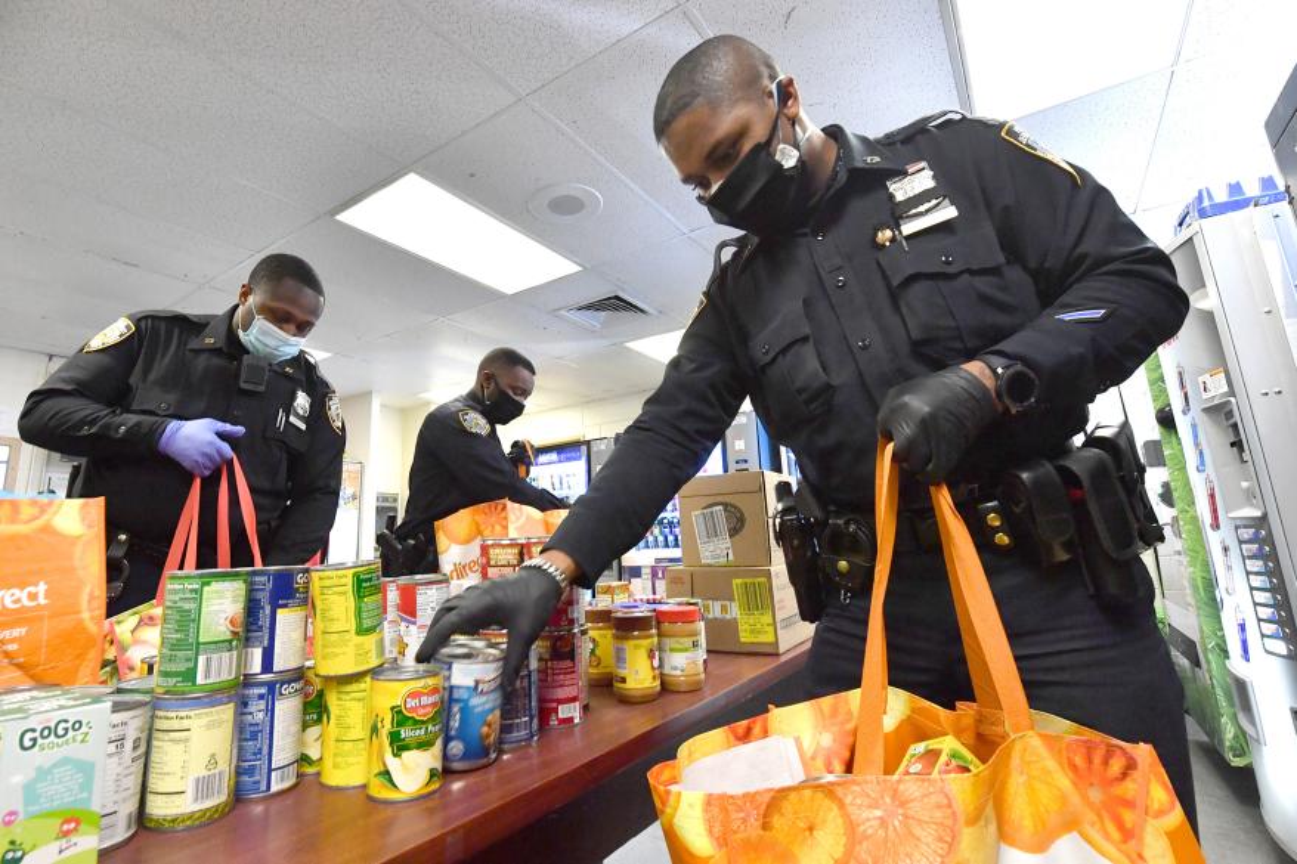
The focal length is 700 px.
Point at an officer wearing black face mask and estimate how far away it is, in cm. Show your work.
Pixel: (909, 356)
Edges: (696, 49), (1186, 811)
Size in the image = √((1186 − 696)² + (811 − 49)²) = 906 px
Real size ≈ 108.8 cm
Distance from the camera = focal length × real size / size in the image = 700 × 108.8 / 906 = 84.1 cm
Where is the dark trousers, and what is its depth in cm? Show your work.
Pixel: (1040, 641)
Edges: (827, 603), (1182, 691)
Size in the image = √((1182 − 827)² + (691 − 603)²) = 366 px
Real size ≈ 38.2 cm
Distance from the camera = focal length × real size / size in the image = 700 × 38.2 / 366 = 73.1 cm
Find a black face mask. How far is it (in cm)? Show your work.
Pixel: (765, 188)
Edges: (743, 229), (795, 130)
Size in the image = √((795 − 743)² + (229 − 130)²) = 112 px
Real size ≈ 15.1 cm
Distance from the camera = focal length × real size / size in the image = 700 × 15.1 / 112 = 94.4 cm
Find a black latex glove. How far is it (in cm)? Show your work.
Pixel: (498, 610)
Edges: (415, 655), (562, 592)
Size in the image = √((562 − 415)² + (655 − 592)²) = 160 px
Real size ≈ 17.7 cm
Distance from the camera = focal length × real size / size in the image = 700 × 17.7 / 160 = 77.4 cm
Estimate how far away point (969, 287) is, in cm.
83.2
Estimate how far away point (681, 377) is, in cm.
105.2
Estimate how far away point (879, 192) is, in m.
0.935
